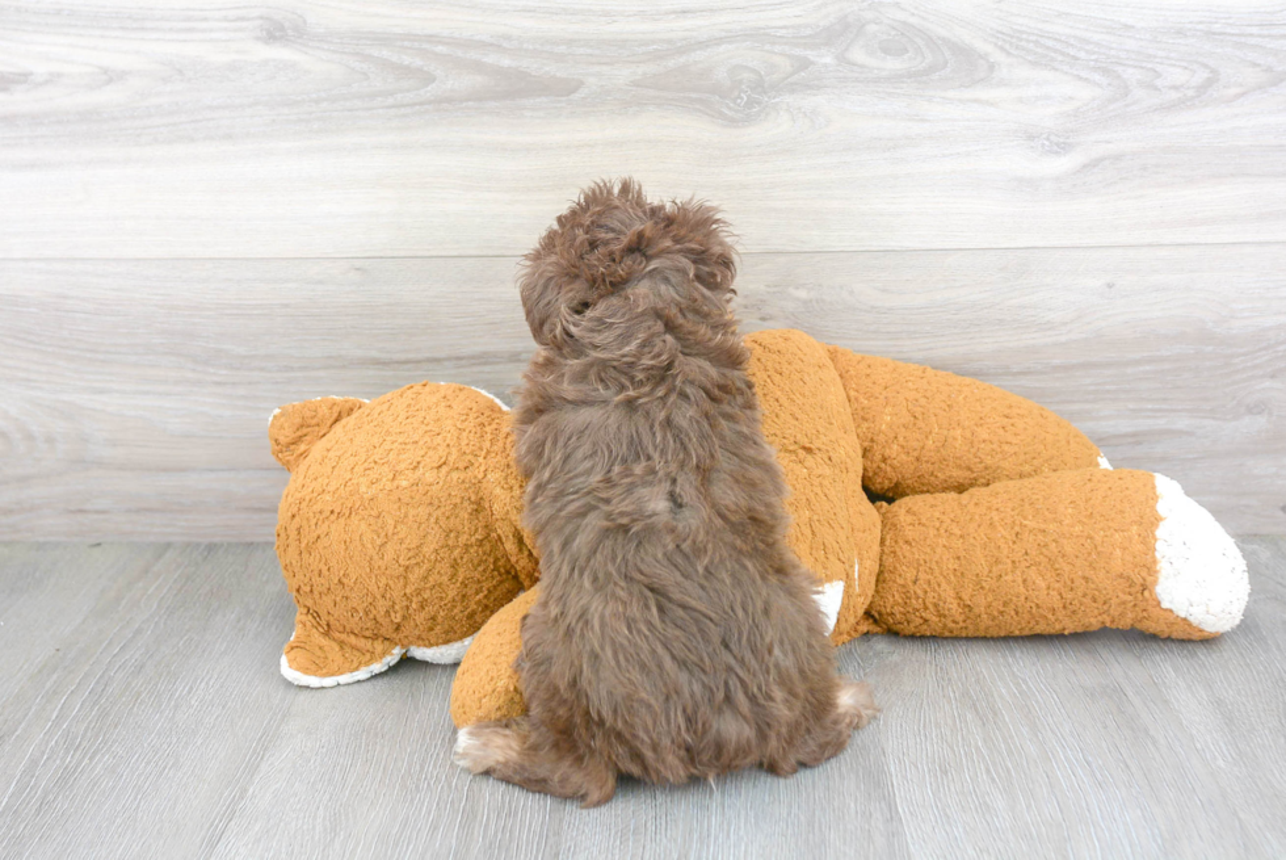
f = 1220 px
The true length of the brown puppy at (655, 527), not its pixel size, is 31 cm.
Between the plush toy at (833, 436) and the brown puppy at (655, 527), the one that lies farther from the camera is the plush toy.
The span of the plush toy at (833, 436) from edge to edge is 19 cm.
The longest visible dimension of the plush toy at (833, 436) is 57 cm.
